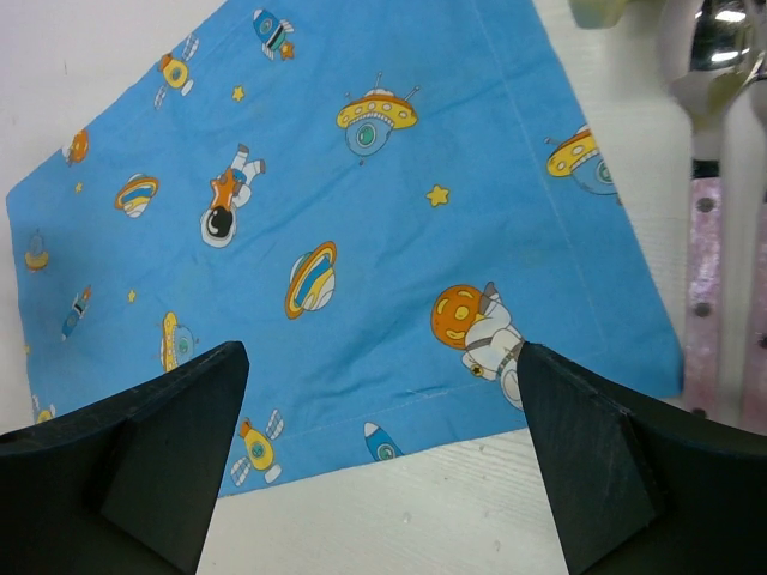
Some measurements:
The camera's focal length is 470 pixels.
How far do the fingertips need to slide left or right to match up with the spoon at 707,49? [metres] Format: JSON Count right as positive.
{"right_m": 0.139}

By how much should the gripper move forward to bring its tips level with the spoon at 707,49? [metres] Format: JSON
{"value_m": 0.126}

